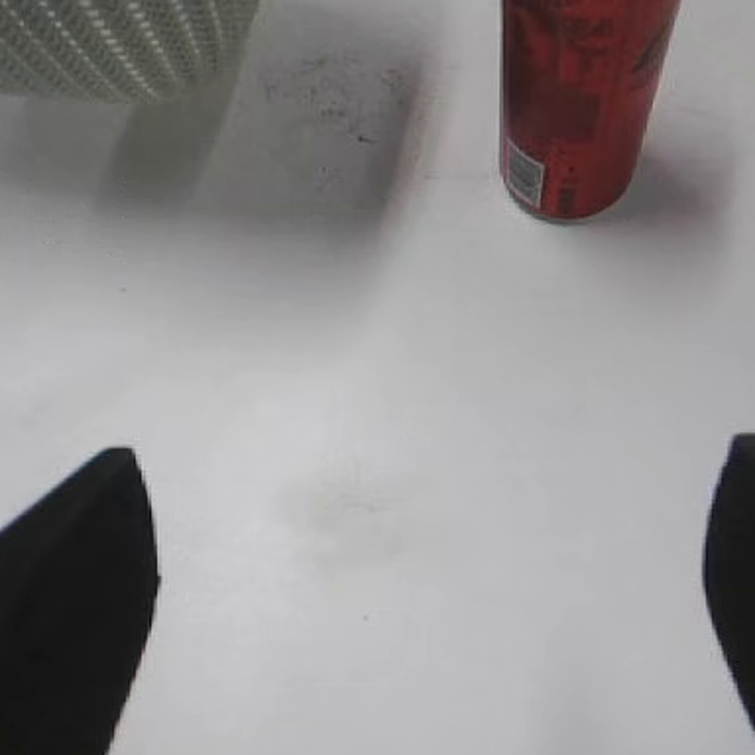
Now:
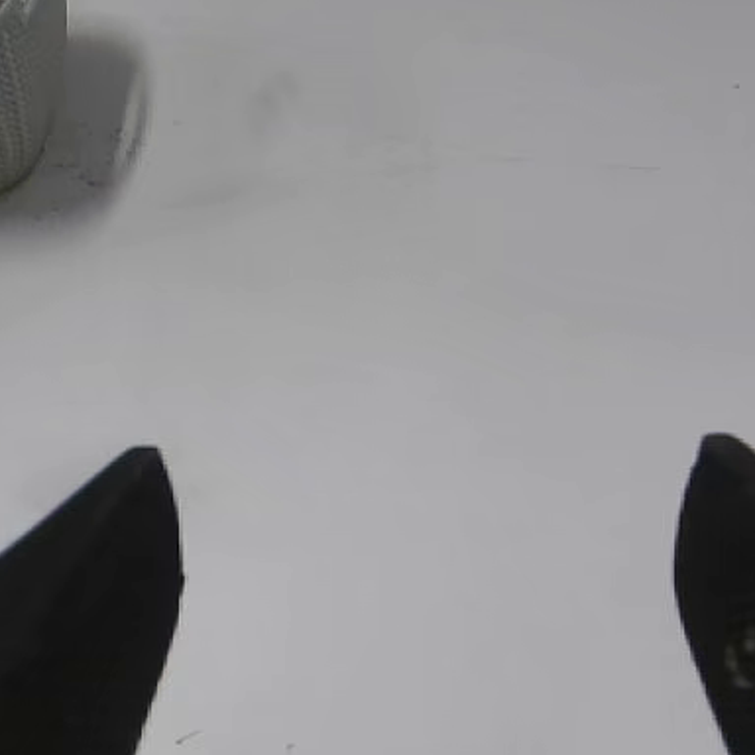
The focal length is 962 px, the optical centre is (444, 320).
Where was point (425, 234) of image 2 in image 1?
[701, 236]
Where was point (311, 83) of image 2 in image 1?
hidden
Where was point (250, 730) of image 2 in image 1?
out of view
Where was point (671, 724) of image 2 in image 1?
out of view
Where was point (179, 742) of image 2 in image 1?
out of view
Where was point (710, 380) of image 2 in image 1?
out of view
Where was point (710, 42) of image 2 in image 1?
out of view
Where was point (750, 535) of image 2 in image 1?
on the gripper
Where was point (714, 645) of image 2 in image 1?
on the gripper
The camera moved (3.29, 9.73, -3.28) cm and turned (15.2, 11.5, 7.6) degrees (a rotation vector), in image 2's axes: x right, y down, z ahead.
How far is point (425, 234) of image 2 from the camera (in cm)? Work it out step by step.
Same point in image 1: (701, 236)
Lens distortion: small
With the camera's turn undone = (701, 236) rotated by (-15.2, -11.5, -7.6) degrees = (507, 472)
Parallax in y = 472 − 234 = 238 px
Pixels from centre = 472 − 320 = 152 px
Depth = (focal length × move down − pixels from centre × move ahead) / parallax = (962 × 9.73 − 152 × (-3.28)) / 238 = (9360.26 − (-498.56)) / 238 = 9858.82 / 238 = 41.4 cm
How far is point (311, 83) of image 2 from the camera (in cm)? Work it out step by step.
Same point in image 1: hidden, so can't triangulate
Depth ≈ 47.9 cm
